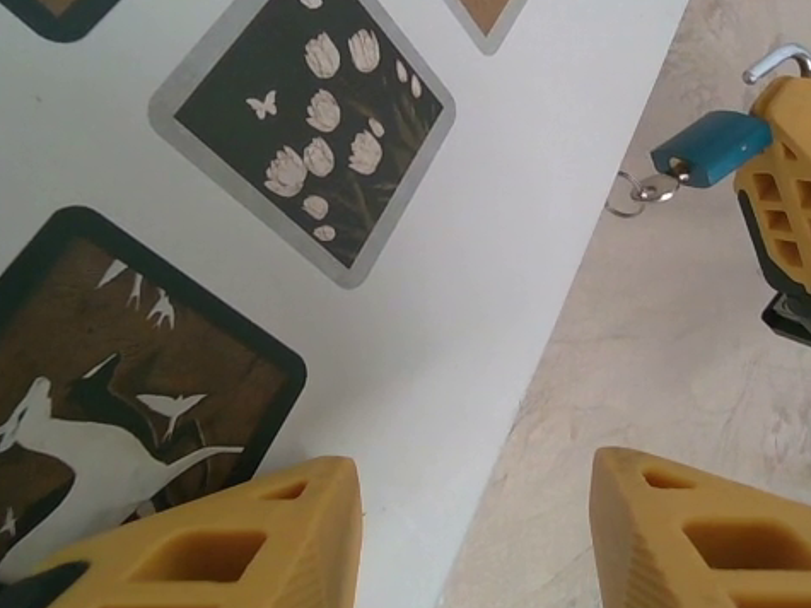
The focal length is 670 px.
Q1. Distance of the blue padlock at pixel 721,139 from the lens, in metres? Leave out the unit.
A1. 0.188

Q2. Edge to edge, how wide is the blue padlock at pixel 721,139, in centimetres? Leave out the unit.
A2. 1.8

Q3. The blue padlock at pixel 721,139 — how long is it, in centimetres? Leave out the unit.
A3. 2.9

